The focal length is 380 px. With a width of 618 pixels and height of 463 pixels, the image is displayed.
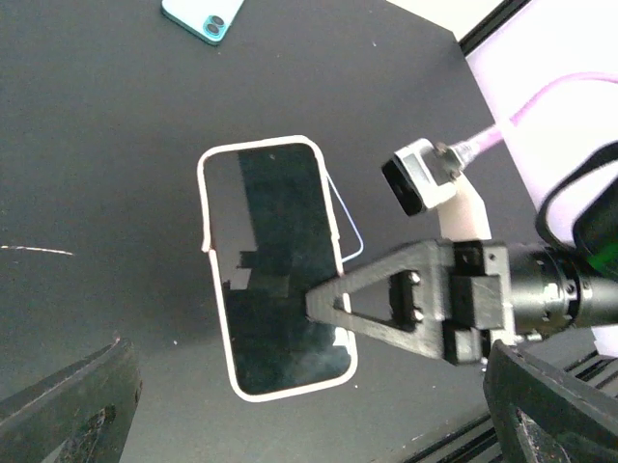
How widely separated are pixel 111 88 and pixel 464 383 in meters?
0.481

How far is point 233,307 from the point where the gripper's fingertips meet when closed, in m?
0.131

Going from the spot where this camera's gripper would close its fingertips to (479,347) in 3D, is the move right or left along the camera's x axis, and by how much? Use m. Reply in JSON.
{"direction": "right", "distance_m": 0.086}

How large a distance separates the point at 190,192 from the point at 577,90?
30.05 inches

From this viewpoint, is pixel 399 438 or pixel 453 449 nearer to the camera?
pixel 399 438

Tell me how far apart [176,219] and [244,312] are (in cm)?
14.3

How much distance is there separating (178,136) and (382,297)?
0.268 m

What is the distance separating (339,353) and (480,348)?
3.05 inches

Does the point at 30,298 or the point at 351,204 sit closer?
the point at 30,298

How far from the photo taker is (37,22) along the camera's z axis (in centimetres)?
32.5

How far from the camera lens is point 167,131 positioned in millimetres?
352

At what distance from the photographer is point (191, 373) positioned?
28.4 centimetres

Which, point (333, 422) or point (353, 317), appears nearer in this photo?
point (353, 317)

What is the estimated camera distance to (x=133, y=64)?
36.1 cm

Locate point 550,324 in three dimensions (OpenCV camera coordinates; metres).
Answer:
(0.140, 0.052, 0.219)

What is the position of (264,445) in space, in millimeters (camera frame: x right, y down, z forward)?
(-36, 164, 293)

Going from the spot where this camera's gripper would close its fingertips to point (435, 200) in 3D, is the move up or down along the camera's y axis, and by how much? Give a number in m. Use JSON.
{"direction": "up", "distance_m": 0.054}

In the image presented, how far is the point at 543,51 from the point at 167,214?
82.3 centimetres

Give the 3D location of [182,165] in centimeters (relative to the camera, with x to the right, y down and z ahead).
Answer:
(-11.7, -6.3, 34.7)

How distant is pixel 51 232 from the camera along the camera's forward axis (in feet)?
0.884

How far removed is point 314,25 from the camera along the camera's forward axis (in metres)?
0.553

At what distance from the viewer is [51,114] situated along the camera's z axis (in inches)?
11.87

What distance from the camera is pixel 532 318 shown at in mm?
215

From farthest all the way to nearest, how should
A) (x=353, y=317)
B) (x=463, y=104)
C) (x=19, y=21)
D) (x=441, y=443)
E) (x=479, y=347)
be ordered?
(x=463, y=104) > (x=441, y=443) > (x=19, y=21) > (x=353, y=317) > (x=479, y=347)

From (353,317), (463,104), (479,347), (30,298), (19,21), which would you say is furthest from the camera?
(463,104)

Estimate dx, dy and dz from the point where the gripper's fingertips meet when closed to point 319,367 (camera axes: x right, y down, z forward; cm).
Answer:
(0.5, 4.5, 12.7)

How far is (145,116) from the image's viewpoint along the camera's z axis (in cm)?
34.6
